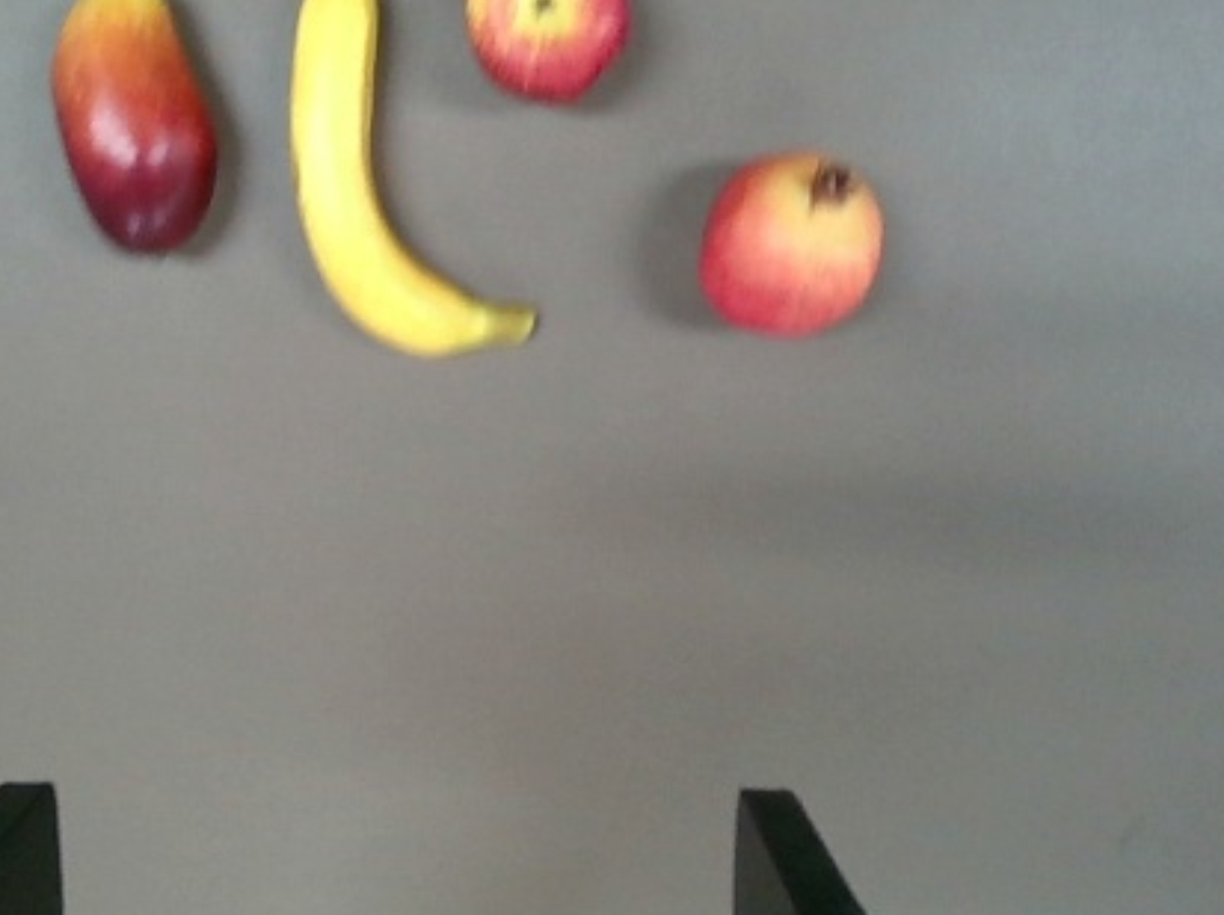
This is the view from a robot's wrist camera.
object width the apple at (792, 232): 0.073 meters
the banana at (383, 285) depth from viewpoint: 0.525 meters
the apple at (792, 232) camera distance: 0.472 meters
